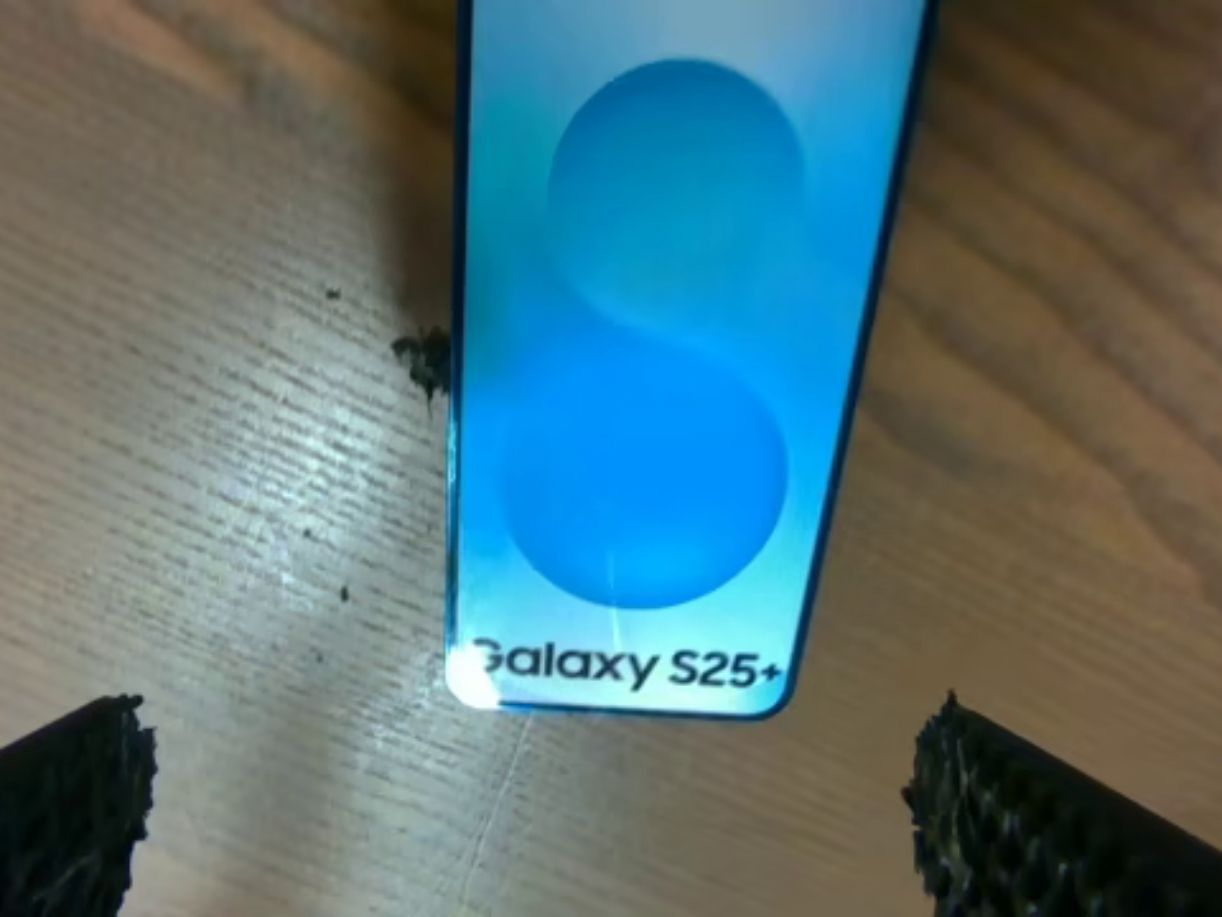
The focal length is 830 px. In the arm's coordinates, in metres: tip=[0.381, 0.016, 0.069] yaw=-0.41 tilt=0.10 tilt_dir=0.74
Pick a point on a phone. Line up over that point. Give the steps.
Phone: at (681, 126)
Spot straight below the gripper: (519, 503)
Error right in the image ≈ 0.027 m
Error up in the image ≈ 0.069 m
Image right, in the arm's axes = (cos(yaw), sin(yaw)) = (cos(-0.41), sin(-0.41)) = (0.917, -0.399)
Image up, in the arm's axes = (-sin(yaw), cos(yaw)) = (0.399, 0.917)
Move = error right × image right + error up × image up = 0.027 × (0.917, -0.399) + 0.069 × (0.399, 0.917) = (0.052, 0.053) m
New position = tip + move = (0.381, 0.016) + (0.052, 0.053) = (0.433, 0.069) m
Length of the move = √(0.052² + 0.053²) = 0.074 m
Already lined up (within 0.02 m)? 0.074 ≥ 0.02, so no
